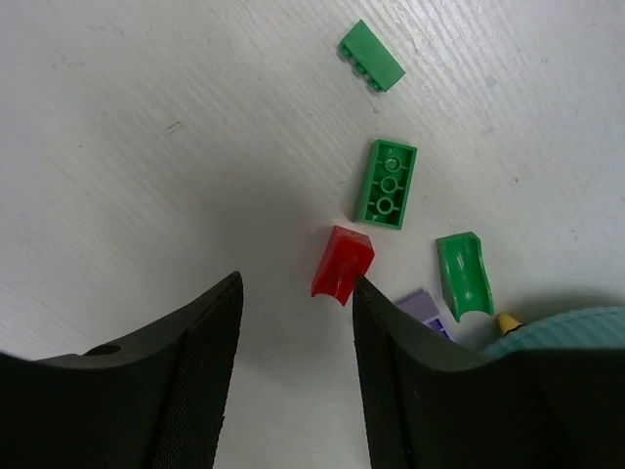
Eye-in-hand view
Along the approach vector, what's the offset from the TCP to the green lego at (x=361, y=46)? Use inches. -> 2.1
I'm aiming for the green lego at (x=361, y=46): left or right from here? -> right
